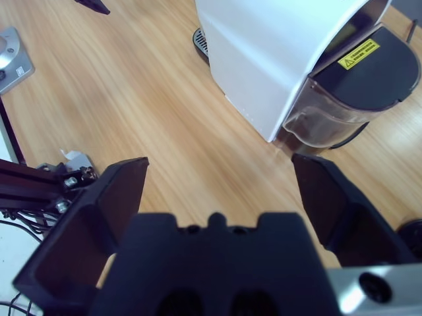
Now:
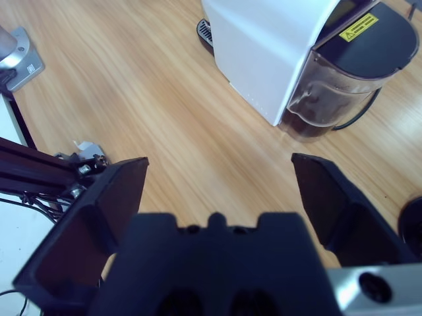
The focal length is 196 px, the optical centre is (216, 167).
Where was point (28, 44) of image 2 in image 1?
[18, 45]
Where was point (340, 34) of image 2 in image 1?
[339, 61]
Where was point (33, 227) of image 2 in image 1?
[17, 238]
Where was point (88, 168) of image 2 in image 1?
[74, 181]
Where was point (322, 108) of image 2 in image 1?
[317, 132]
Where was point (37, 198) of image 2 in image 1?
[19, 212]
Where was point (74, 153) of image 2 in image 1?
[61, 163]
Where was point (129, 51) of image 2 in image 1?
[123, 57]
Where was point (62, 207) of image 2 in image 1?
[46, 222]
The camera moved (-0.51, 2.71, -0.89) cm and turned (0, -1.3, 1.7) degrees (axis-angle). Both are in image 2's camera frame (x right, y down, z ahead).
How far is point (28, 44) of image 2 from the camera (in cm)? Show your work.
Match in image 1: (18, 45)
Lens distortion: too large to triangulate
Depth ≈ 44.6 cm
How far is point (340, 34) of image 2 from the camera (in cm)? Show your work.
Match in image 1: (339, 61)
Lens distortion: small
With the camera's turn undone = (339, 61) rotated by (0, 1.3, -1.7) degrees = (342, 56)
Disparity in y = 56 − 34 = 22 px
Pixels from centre = 56 − 167 = -111 px
Depth = (focal length × move down − pixels from centre × move ahead) ÷ disparity = (196 × 2.71 − (-111) × (-0.89)) ÷ 22 = (531.16 − 98.79) ÷ 22 = 432.37 ÷ 22 = 19.7 cm
